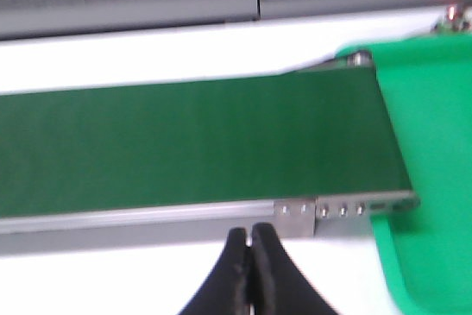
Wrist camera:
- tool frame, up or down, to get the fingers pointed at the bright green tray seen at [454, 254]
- Down.
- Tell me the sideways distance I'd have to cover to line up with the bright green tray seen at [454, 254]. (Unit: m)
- 0.172 metres right.
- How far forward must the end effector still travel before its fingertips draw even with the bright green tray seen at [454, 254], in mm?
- 213 millimetres.
